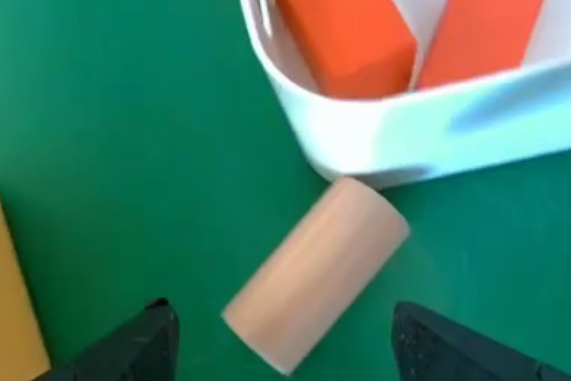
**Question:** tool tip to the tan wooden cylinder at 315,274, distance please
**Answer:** The fingertips are 5.4cm from the tan wooden cylinder at 315,274.

